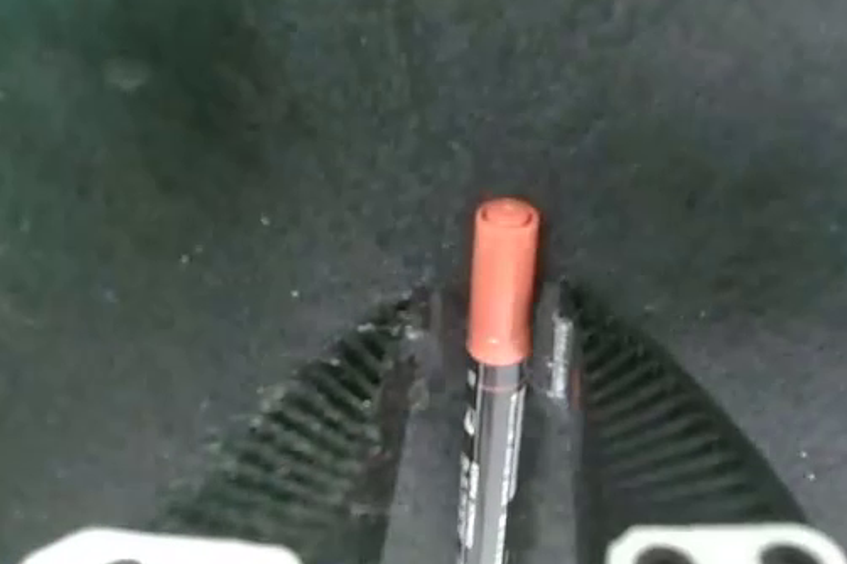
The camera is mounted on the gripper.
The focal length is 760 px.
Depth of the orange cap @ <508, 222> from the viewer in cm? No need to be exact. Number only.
13
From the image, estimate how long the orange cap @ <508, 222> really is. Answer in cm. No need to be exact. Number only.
3
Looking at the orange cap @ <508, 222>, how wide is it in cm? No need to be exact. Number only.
1
